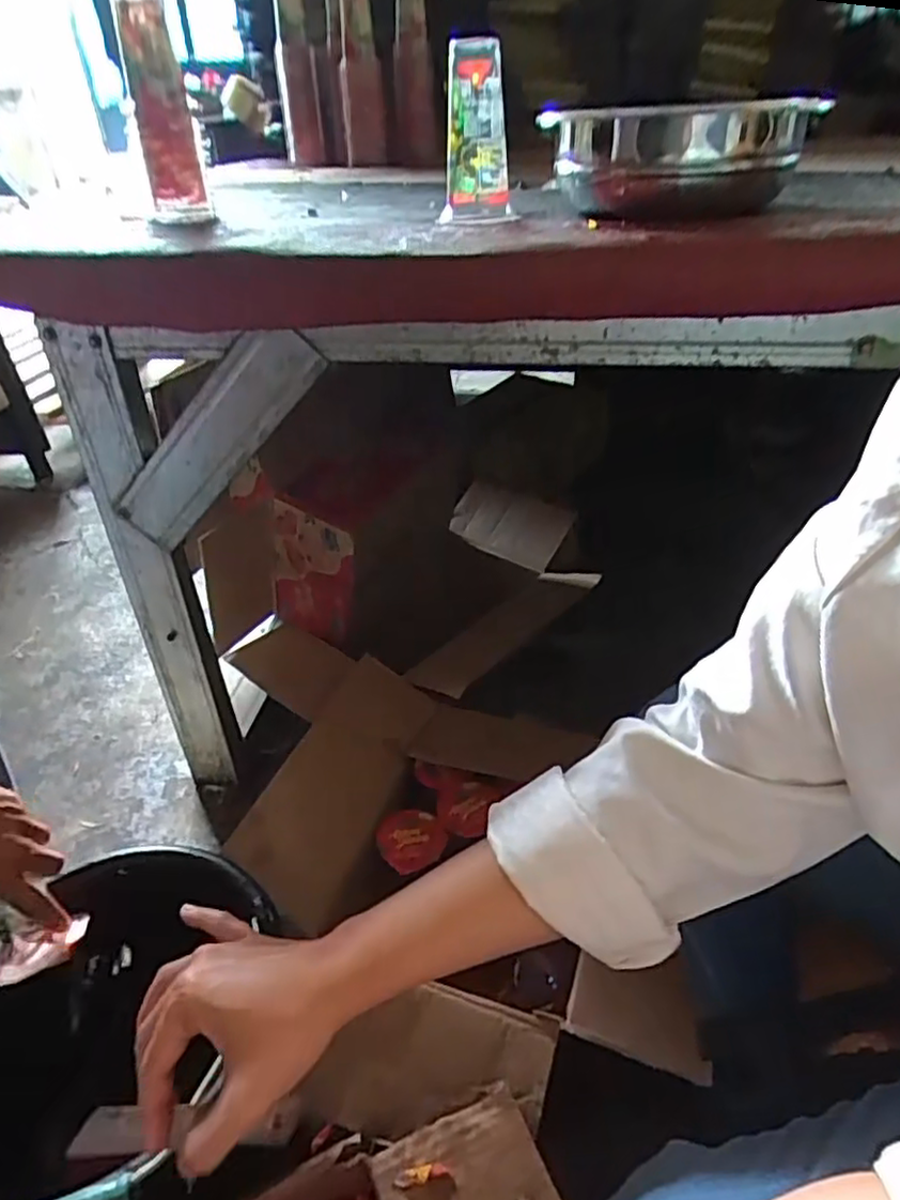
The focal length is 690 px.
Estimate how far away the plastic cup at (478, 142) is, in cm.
57.9
